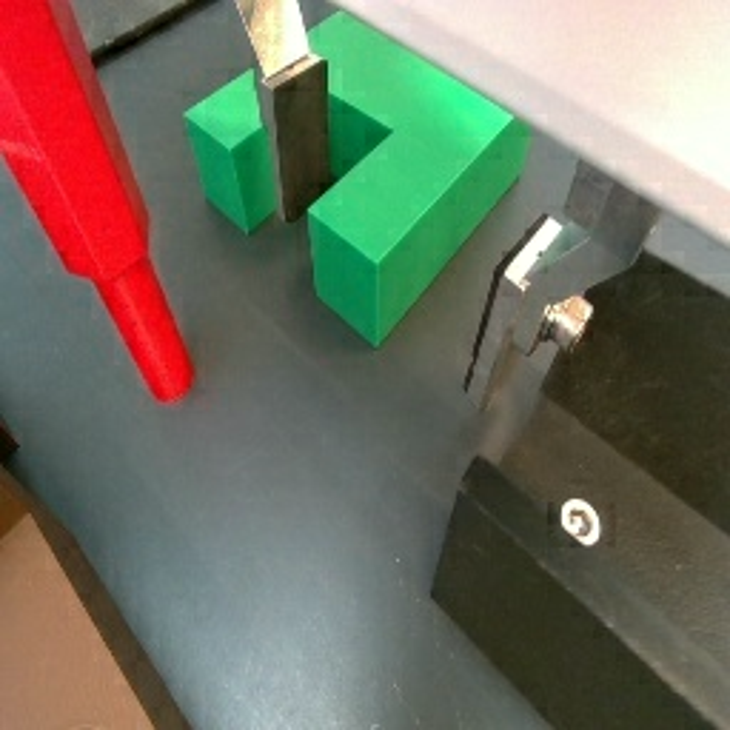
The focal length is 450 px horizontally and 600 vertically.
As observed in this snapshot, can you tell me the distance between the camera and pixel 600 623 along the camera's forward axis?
0.07 metres

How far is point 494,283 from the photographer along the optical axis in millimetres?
114

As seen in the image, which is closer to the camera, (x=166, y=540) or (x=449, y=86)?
(x=166, y=540)

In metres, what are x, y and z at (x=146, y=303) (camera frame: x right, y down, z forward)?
(-0.058, -0.013, 0.122)

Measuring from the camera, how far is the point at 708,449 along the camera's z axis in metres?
0.12

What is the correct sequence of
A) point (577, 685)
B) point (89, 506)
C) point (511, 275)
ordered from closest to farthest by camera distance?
point (577, 685) < point (511, 275) < point (89, 506)

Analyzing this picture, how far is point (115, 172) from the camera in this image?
9.9 centimetres

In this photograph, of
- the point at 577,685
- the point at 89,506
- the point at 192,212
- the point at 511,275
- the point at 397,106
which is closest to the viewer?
the point at 577,685

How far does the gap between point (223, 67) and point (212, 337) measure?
0.15 m

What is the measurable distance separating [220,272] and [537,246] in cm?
11.7

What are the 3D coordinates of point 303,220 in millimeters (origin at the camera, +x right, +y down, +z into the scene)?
(-22, -46, 186)

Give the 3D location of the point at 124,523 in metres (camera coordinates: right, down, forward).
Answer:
(-0.067, 0.034, 0.128)

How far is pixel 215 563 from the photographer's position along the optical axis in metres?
0.12

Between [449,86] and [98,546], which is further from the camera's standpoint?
[449,86]

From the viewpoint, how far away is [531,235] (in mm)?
113

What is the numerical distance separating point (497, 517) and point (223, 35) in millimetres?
276

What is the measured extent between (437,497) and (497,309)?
0.04 m

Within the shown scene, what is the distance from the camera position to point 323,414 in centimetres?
14.3

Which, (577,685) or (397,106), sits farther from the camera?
(397,106)

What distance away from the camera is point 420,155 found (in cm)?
15.6

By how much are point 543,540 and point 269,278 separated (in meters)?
0.13

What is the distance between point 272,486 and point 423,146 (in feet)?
0.33

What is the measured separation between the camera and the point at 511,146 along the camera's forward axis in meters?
0.18
